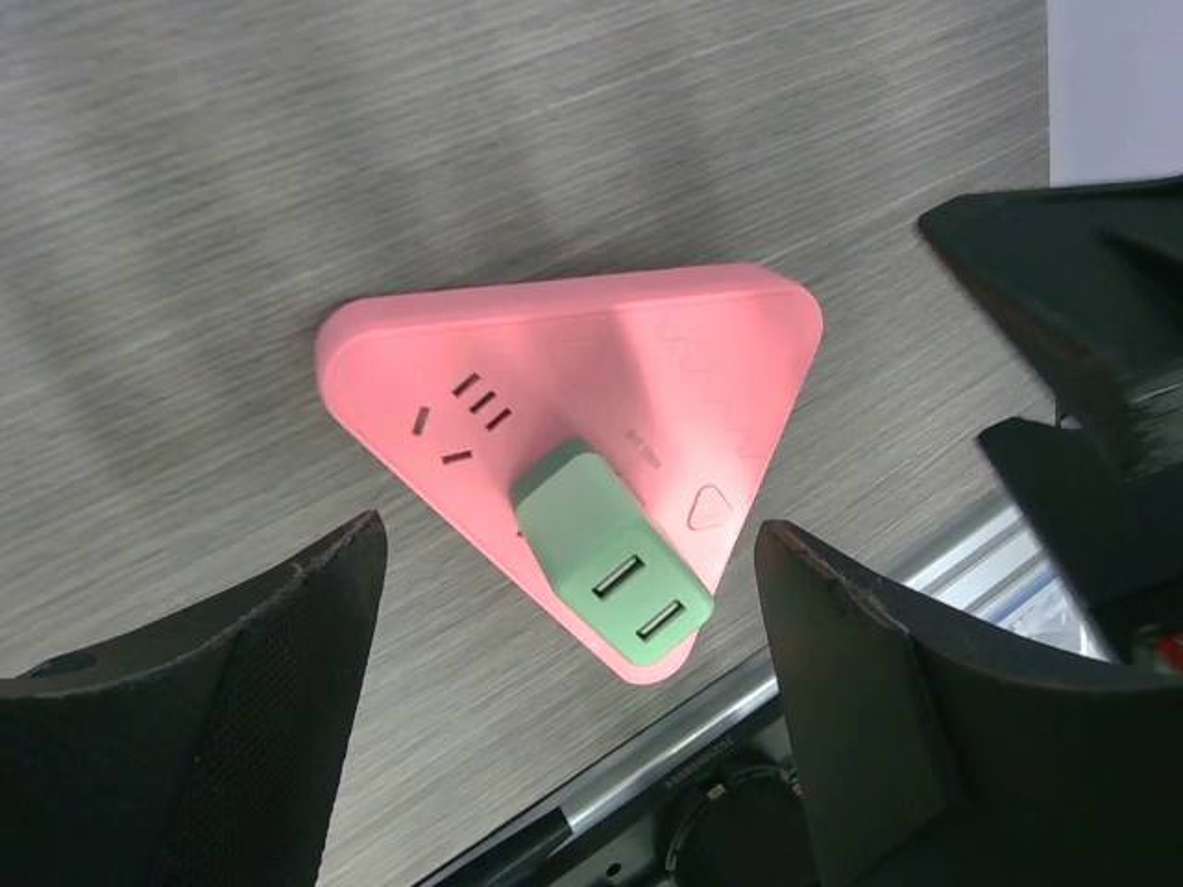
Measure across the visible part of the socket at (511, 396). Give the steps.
True span ≈ 13.0 cm
Edges: (329, 319), (753, 499)
Span in the image = √((753 − 329)² + (499 − 319)²) = 461 px
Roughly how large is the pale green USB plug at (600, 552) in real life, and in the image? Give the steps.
True span ≈ 5.6 cm
Edges: (534, 467), (674, 646)
Span in the image = √((674 − 534)² + (646 − 467)²) = 227 px
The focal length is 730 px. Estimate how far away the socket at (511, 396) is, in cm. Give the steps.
Depth = focal length × true span ÷ span in the image = 730 × 13.0 ÷ 461 = 20.6 cm
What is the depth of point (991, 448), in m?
0.213
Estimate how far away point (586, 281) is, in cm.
19.3
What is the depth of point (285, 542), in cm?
20.1
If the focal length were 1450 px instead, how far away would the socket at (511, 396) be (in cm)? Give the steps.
Depth = focal length × true span ÷ span in the image = 1450 × 13.0 ÷ 461 = 40.9 cm
